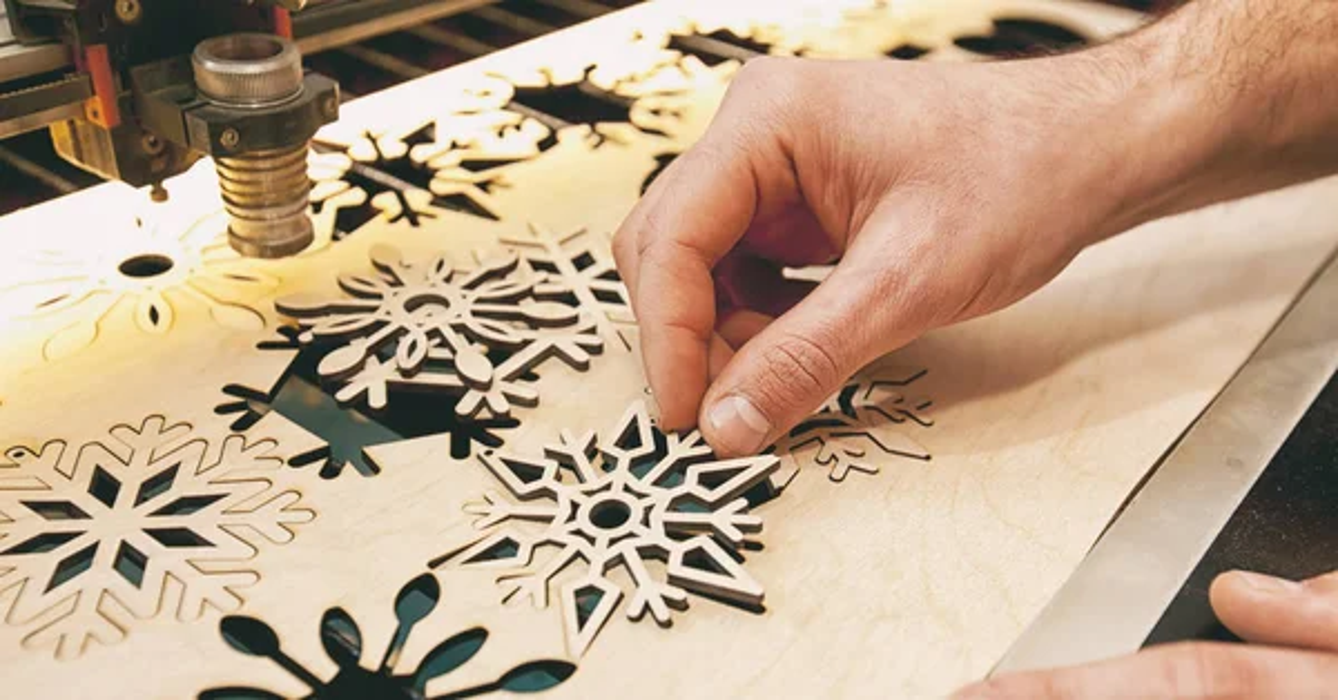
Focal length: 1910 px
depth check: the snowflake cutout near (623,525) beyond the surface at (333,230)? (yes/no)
No.
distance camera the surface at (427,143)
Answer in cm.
Its depth is about 77.6cm.
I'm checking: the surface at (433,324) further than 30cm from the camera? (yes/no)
Yes.
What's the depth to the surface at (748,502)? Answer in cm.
Close to 57.7cm.
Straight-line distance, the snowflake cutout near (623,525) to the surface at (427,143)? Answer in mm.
It's about 265mm.
